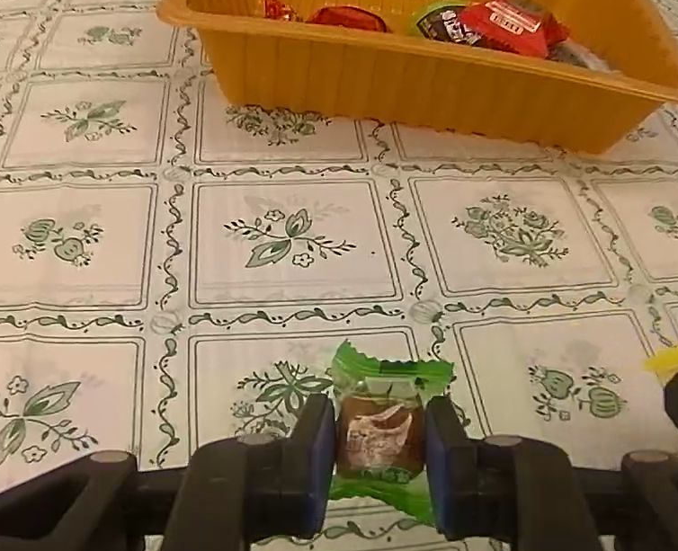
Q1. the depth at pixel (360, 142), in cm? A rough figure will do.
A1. Approximately 33 cm

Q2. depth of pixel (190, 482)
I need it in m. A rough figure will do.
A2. Approximately 0.09 m

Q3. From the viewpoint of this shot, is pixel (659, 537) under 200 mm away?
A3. Yes

